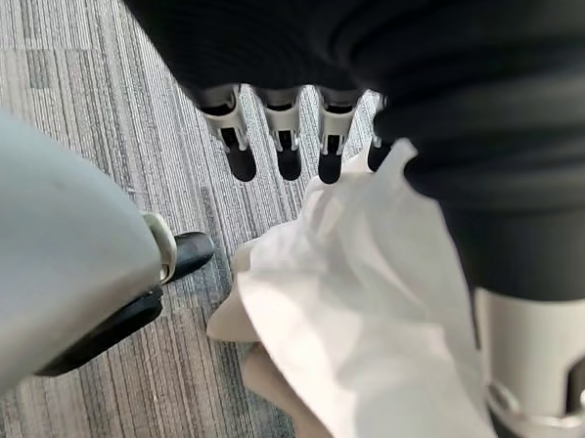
estimated depth of the spot at pixel column 51, row 428 = 50 cm
the spot at pixel column 499, row 62 compared to the spot at pixel column 128, row 352, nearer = The spot at pixel column 499, row 62
line length the spot at pixel column 212, row 408 to the spot at pixel column 236, row 151 = 57 cm
camera range to the spot at pixel column 135, row 74 = 63 cm
far object the spot at pixel column 212, row 408 vs the spot at pixel column 443, row 251 = The spot at pixel column 212, row 408
the spot at pixel column 236, row 151 z distance from camera = 15 cm
